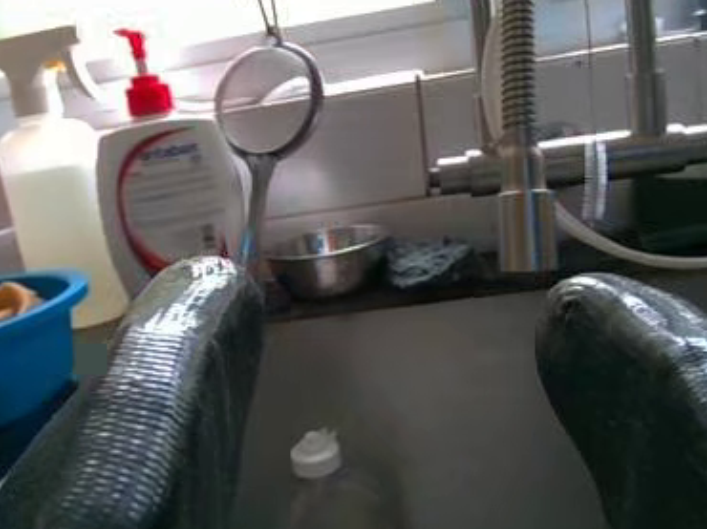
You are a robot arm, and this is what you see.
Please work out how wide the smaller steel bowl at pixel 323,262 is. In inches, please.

2.9 in.

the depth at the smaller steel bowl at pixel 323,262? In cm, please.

49.5 cm.

